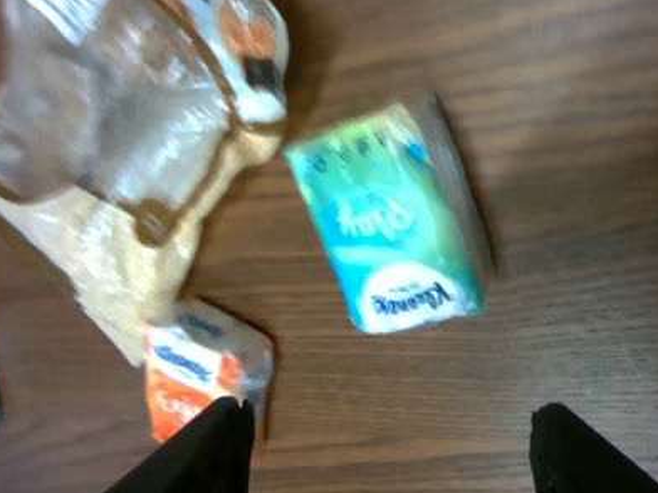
Query: If the orange packet seen at (205, 351) swapped spots with whatever lies at the centre of the frame, would the centre item head left or right? Answer in JSON.
Result: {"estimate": "left"}
Query: Which way, rightward or leftward in the camera's view, must the orange packet seen at (205, 351) be slid to knock into the teal tissue pack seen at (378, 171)? Answer in JSON.
Result: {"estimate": "rightward"}
